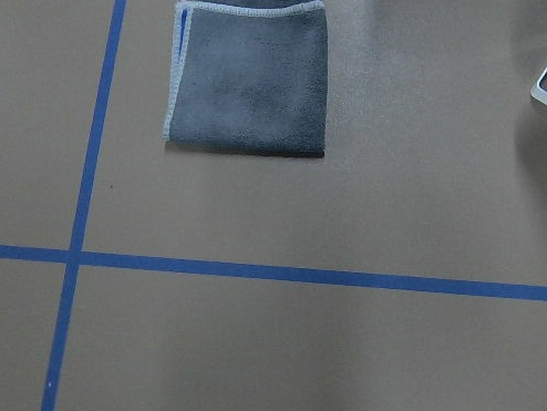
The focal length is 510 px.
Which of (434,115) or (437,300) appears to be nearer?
(437,300)

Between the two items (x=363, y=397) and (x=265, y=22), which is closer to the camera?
(x=363, y=397)

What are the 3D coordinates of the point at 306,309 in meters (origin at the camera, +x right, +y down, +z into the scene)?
(0.024, 0.075, 0.372)

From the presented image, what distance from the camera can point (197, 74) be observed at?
1.323ft

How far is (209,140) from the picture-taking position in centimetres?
39.3

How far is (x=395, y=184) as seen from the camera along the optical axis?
379 millimetres

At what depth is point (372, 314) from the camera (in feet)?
1.20

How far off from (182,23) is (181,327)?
24.1cm

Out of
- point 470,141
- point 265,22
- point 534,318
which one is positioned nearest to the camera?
point 534,318

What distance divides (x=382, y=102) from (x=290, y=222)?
117 millimetres

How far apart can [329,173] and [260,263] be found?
8.5 centimetres

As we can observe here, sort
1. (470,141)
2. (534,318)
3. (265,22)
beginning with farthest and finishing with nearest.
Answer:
(265,22) → (470,141) → (534,318)

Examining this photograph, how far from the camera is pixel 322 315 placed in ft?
1.21

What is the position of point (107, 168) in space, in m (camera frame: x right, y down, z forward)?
(-0.130, -0.029, 0.411)

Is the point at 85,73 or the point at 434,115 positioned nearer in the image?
the point at 434,115

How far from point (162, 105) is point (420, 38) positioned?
0.21m

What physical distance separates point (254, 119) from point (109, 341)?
0.20 m

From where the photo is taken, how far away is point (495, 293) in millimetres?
357

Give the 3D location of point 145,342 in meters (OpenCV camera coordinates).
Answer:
(-0.093, 0.100, 0.383)

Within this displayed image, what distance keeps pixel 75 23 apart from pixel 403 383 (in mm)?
387

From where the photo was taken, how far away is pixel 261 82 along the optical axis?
0.40 m

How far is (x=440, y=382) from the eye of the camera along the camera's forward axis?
35.2 cm

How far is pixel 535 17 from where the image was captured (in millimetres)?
388
